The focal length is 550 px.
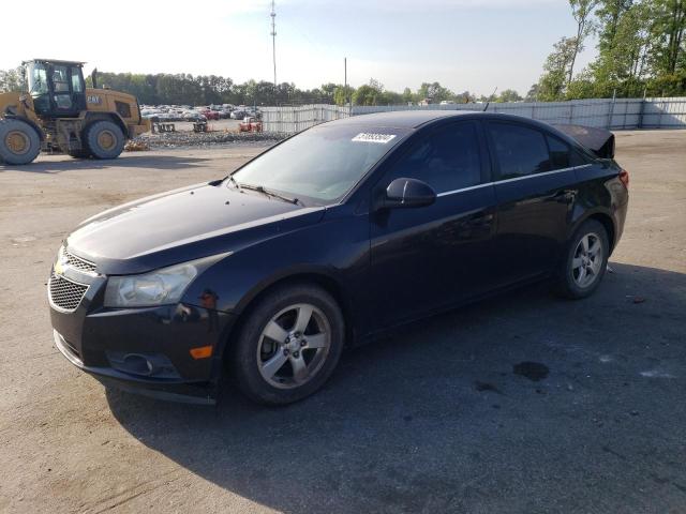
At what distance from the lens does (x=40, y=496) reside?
258cm

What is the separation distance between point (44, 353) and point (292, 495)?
248 cm

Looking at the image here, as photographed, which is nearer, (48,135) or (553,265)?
(553,265)

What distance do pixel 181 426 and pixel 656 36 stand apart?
60.8 metres

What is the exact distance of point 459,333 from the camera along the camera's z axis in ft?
14.2

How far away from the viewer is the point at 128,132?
2044cm

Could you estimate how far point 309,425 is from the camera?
311cm

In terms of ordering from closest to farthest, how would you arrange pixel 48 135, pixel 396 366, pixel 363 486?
pixel 363 486 → pixel 396 366 → pixel 48 135

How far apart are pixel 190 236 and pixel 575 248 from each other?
3400 mm

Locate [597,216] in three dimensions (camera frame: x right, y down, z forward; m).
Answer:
(2.33, -0.37, 5.05)

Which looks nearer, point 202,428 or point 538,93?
point 202,428

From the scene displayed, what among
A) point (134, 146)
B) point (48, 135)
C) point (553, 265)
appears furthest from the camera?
point (134, 146)

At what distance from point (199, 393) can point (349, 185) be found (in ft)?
5.17

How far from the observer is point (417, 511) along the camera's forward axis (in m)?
2.44

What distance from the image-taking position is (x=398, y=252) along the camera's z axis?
11.7 feet

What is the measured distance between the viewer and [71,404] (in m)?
3.36

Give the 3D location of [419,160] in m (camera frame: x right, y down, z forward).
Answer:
(0.53, -0.68, 3.84)

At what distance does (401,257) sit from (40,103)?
18.5m

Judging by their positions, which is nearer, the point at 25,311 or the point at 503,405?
the point at 503,405

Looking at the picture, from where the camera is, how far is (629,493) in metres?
2.54

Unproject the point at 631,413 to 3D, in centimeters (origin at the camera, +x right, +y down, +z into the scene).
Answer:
(167, 91, 319)

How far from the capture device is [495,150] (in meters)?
4.28

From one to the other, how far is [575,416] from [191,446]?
216 cm
